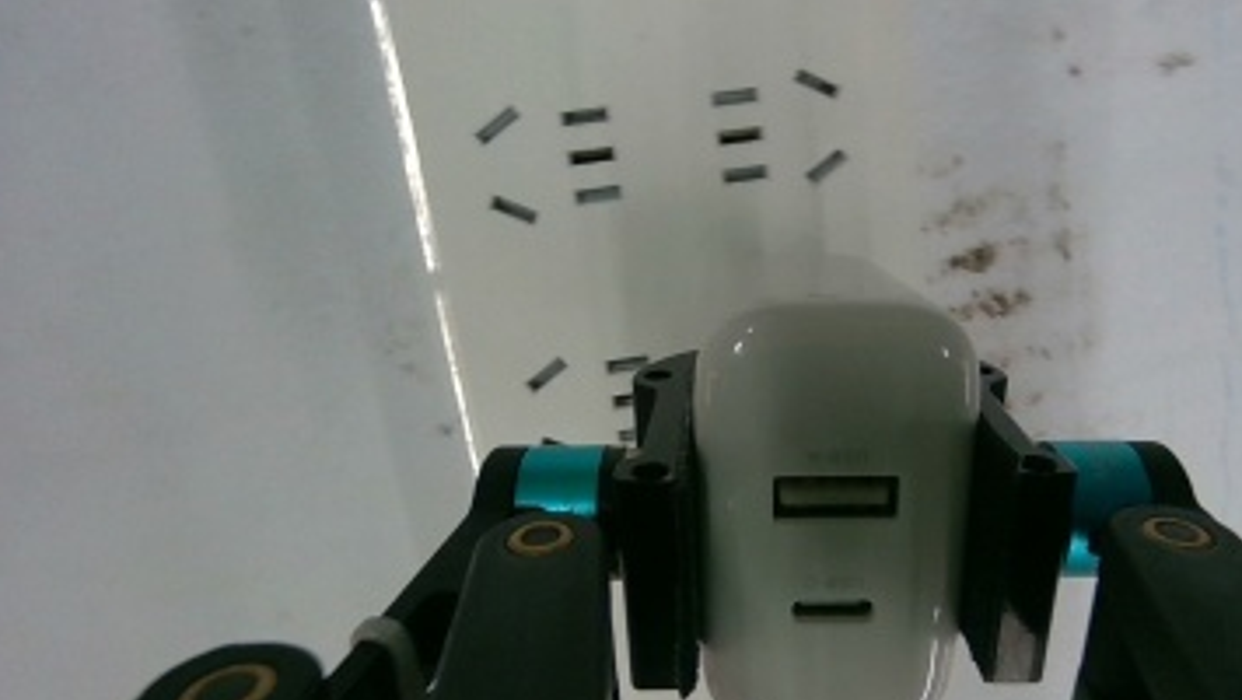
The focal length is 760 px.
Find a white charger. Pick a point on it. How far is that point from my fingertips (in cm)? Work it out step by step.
Where the fingertips would meet: pixel (797, 460), depth ≈ 11.2 cm
White charger: pixel (837, 372), depth ≈ 8.5 cm
Ahead = object depth − fingertip depth = 8.5 − 11.2 = -2.7 cm
Right of the fingertips ≈ 0.2 cm
Down from the fingertips ≈ -1.1 cm
Straight-line distance = √(ahead² + right² + down²) = √((-2.7)² + 0.2² + (-1.1)²) = 2.9 cm
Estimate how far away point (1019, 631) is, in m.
0.09
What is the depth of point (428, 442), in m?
0.16
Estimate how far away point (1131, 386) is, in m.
0.18
